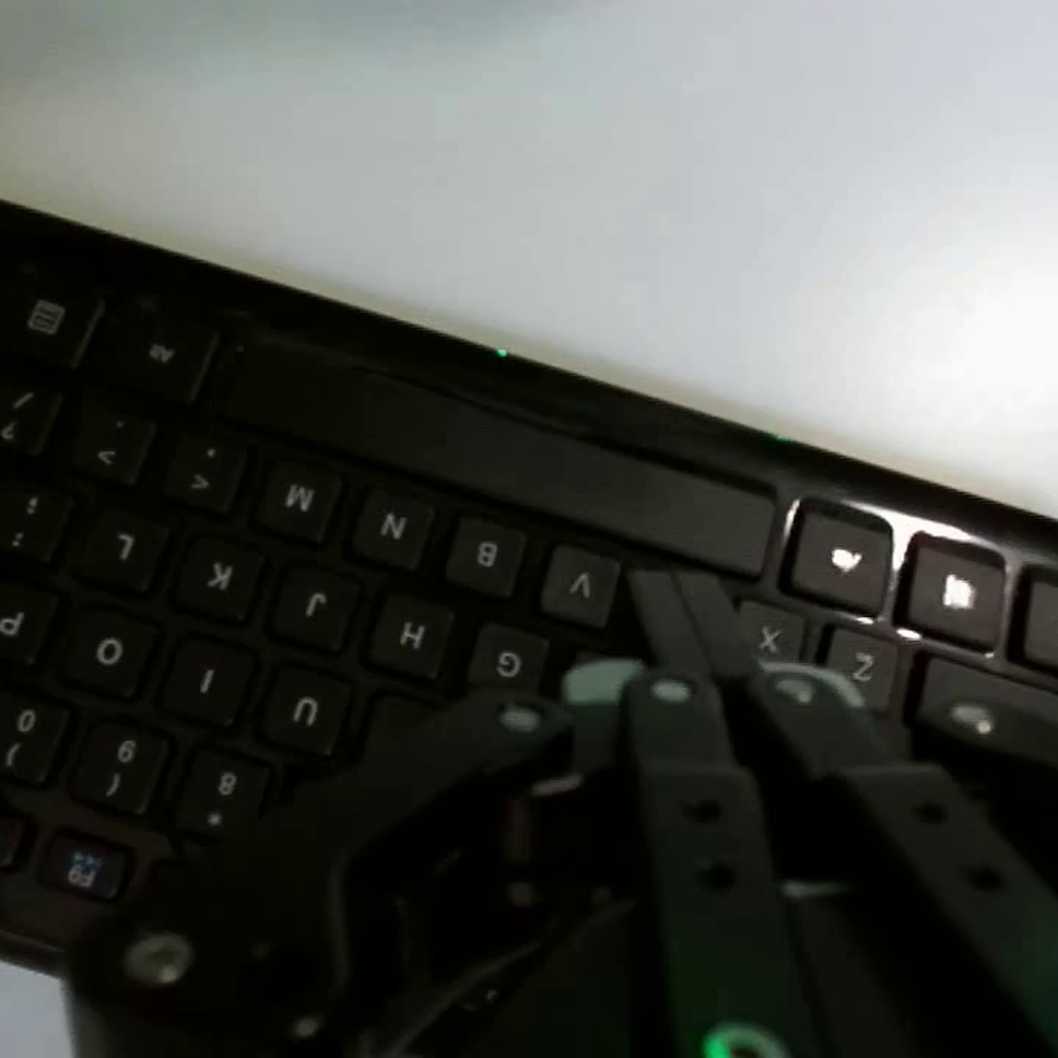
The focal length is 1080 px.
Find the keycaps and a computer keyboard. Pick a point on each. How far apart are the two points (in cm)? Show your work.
Keycaps: at (216, 579), depth ~ 20.4 cm
Computer keyboard: at (310, 612), depth ~ 20.4 cm
Difference across the image ~ 1.9 cm
Depth difference = 20.4 - 20.4 = 0.0 cm
Distance = sqrt(difference across the image**2 + depth difference**2) = sqrt(1.9**2 + 0.0**2) = 1.9 cm
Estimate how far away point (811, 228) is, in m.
0.24
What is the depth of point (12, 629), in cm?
19.9
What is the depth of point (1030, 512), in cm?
23.3
